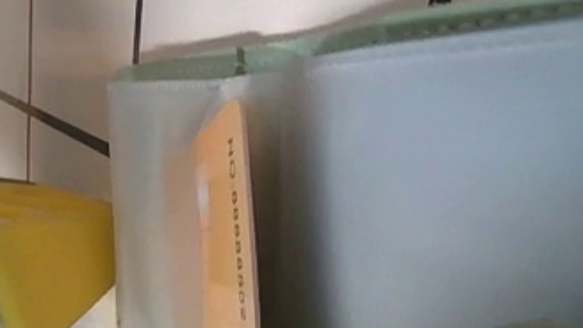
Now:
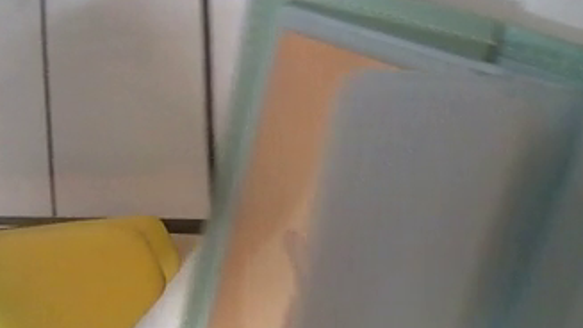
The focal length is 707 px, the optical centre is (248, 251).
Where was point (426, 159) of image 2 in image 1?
[254, 168]
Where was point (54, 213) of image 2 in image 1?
[29, 100]
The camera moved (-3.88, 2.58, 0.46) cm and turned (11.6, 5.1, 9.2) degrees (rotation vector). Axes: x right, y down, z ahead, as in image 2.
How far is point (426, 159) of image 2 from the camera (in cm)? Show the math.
In image 1: (254, 168)
Lens distortion: small
With the camera's turn undone = (254, 168) rotated by (-11.6, -5.1, -9.2) degrees = (189, 316)
Disparity in x = 189 - 426 = -237 px
Pixels from centre = 189 - 248 = -59 px
Depth = (focal length · move right - pixels from centre · move ahead) / disparity = (707 · (-3.88) - (-59) · 0.46) / (-237) = (-2743.16 - (-27.14)) / (-237) = -2716.02 / (-237) = 11.5 cm
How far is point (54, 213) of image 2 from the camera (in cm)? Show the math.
In image 1: (29, 100)
Lens distortion: small
With the camera's turn undone = (29, 100) rotated by (-11.6, -5.1, -9.2) degrees = (-48, 285)
Disparity in x = -48 - 54 = -102 px
Pixels from centre = -48 - 248 = -296 px
Depth = (focal length · move right - pixels from centre · move ahead) / disparity = (707 · (-3.88) - (-296) · 0.46) / (-102) = (-2743.16 - (-136.16)) / (-102) = -2607 / (-102) = 25.6 cm
